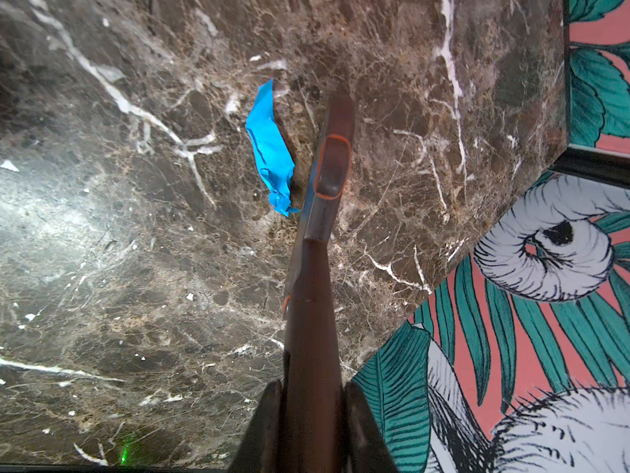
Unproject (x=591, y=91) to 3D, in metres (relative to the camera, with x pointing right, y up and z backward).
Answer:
(0.387, 0.190, -0.386)

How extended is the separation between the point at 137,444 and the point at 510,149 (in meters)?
0.590

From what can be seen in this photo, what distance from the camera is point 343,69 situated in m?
0.229

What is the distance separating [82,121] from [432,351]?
0.525 meters

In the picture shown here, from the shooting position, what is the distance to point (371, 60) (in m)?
0.236

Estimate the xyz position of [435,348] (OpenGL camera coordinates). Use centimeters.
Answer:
(20.9, -18.3, -45.9)

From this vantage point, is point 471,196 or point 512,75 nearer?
point 512,75

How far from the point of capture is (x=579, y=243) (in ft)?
1.365

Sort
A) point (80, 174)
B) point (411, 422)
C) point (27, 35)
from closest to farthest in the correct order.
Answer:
point (27, 35), point (80, 174), point (411, 422)

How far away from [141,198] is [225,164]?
0.222 feet

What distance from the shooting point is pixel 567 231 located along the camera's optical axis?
43.4 cm

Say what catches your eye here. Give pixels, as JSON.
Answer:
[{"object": "brown handle", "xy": [313, 328]}]

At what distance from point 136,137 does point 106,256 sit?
92 mm

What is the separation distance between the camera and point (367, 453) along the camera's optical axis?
6.0cm

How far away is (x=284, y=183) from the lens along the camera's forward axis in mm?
240

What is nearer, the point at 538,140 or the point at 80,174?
the point at 80,174

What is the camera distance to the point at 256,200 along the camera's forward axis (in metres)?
0.244

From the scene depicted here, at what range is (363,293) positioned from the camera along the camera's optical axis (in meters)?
0.364
